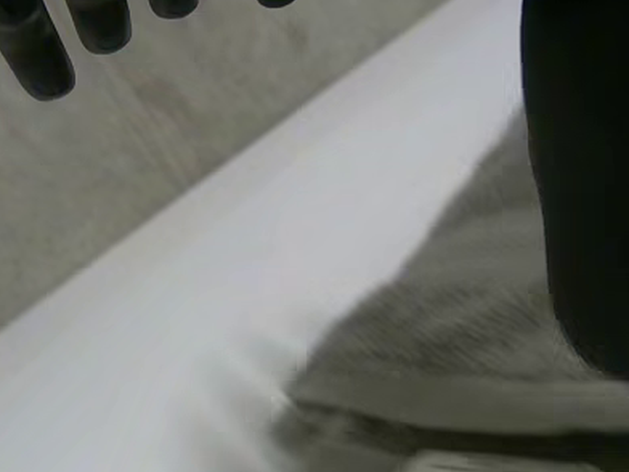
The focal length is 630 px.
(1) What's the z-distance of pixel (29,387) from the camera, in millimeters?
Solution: 458 millimeters, roughly.
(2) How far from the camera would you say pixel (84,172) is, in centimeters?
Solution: Around 65.4 centimeters.
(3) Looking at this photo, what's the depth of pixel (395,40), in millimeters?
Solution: Looks like 791 millimeters.
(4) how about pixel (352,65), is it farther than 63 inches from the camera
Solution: no
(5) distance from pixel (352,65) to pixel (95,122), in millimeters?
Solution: Somewhere around 320 millimeters.
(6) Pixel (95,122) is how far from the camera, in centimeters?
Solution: 65.3 centimeters.
